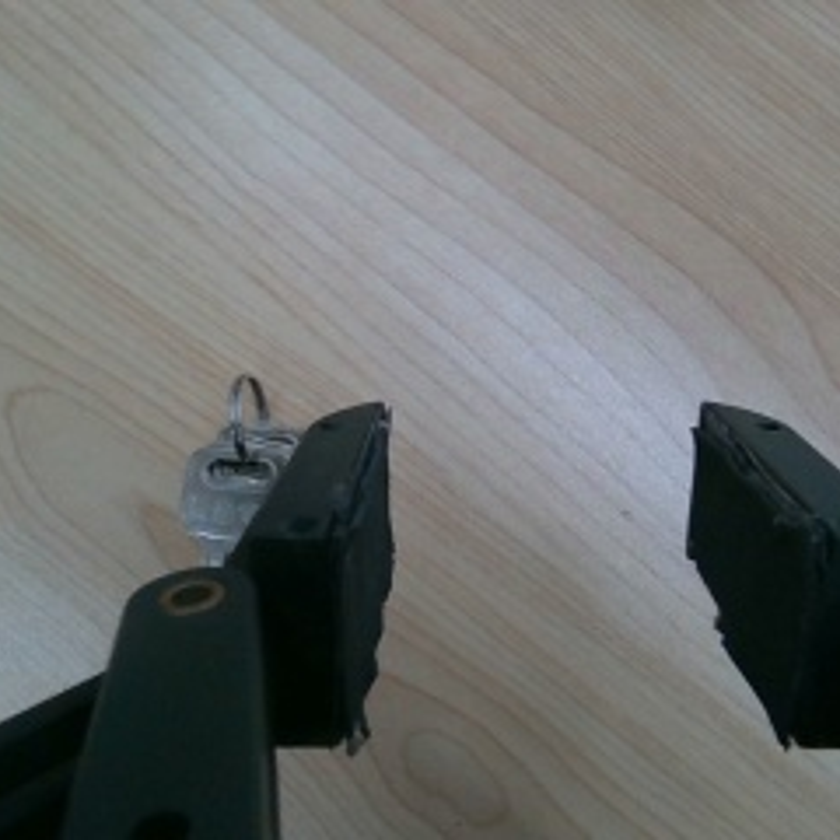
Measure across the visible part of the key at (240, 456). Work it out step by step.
True size ≈ 3.2 cm
Edges: (195, 536), (268, 408)
Size in pixels = √((268 - 195)² + (536 - 408)²) = 147 px
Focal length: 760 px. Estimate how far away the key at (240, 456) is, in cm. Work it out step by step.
Depth = focal length × true size / size in pixels = 760 × 3.2 / 147 = 16.5 cm
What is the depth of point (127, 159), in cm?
18.5
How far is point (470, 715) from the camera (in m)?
0.160
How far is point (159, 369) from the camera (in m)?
0.175
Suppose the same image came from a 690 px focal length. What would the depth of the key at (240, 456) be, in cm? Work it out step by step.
Depth = focal length × true size / size in pixels = 690 × 3.2 / 147 = 15.0 cm
